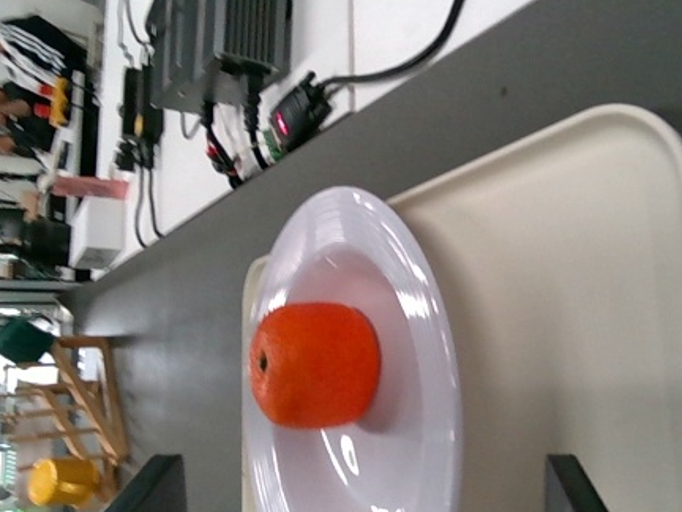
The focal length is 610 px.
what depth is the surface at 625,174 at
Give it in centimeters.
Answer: 20 centimeters
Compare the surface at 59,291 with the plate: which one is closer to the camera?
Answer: the plate
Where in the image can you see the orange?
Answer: 314,364
